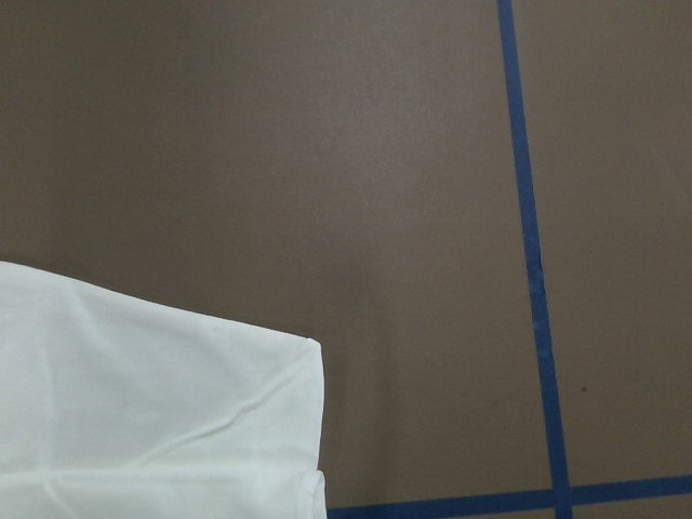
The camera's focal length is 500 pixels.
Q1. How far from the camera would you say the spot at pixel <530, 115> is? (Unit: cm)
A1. About 32.0 cm.

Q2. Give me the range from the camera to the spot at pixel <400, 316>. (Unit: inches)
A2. About 11.3 in.

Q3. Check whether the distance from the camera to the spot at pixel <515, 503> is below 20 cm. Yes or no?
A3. No.

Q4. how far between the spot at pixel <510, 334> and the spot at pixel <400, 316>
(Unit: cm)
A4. About 6.6 cm.

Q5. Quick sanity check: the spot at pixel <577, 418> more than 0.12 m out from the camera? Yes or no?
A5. Yes.

